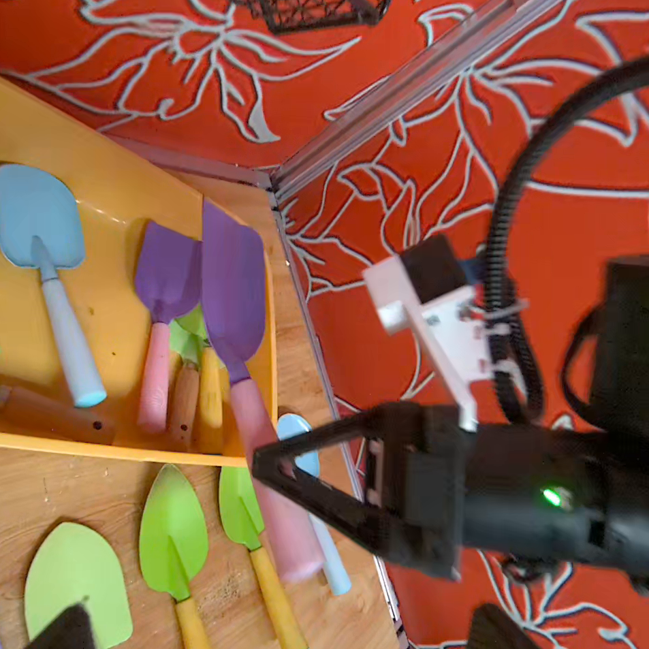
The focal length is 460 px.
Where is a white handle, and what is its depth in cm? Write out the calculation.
Pixel: (71, 343)
Opposite edges: (47, 277), (93, 406)
Size in the image = sqrt((93 - 47)^2 + (406 - 277)^2) = 137 px
Physical size: about 10.8 cm
Distance from the camera = focal length * physical size / size in the image = 460 * 10.8 / 137 = 36.3 cm
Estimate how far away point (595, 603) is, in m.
0.544
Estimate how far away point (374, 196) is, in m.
0.650
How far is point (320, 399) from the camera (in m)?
0.636
